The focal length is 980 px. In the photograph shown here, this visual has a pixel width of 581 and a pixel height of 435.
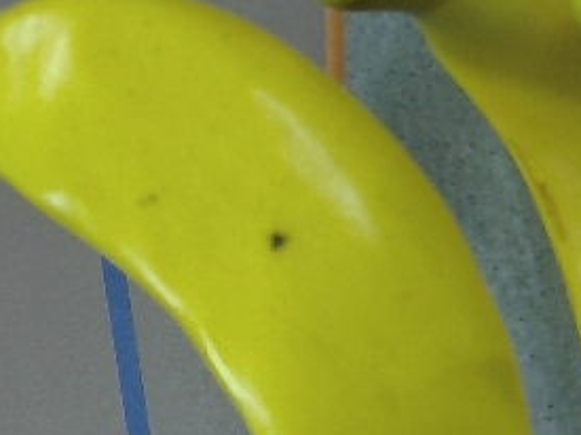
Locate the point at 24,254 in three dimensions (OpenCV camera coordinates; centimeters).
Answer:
(-9.7, 1.3, 36.9)

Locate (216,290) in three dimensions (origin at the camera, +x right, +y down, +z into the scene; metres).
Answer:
(-0.009, 0.009, 0.126)

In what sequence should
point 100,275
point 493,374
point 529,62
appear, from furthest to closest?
1. point 100,275
2. point 529,62
3. point 493,374

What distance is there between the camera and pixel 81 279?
1.172ft

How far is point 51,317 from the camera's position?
14.48 inches

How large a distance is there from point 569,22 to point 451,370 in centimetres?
6.7

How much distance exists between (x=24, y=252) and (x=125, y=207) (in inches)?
9.81

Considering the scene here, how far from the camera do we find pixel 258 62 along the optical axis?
0.419 feet

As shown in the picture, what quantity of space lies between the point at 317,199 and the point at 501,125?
2.52 inches

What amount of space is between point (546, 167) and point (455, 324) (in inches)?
2.51

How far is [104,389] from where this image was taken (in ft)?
1.18

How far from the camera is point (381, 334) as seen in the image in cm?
12.0

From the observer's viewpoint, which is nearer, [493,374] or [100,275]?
[493,374]

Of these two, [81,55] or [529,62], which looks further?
[529,62]

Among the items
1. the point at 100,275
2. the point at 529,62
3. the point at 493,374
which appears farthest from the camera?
the point at 100,275

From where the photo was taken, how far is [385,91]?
220 millimetres

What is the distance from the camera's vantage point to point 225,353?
126 mm

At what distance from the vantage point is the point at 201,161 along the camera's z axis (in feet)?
0.42

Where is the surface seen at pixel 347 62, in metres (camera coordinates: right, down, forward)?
(0.013, -0.035, 0.220)

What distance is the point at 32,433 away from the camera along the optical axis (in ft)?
1.26

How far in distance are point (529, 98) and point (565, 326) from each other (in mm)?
67

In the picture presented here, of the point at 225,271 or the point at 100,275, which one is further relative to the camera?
the point at 100,275
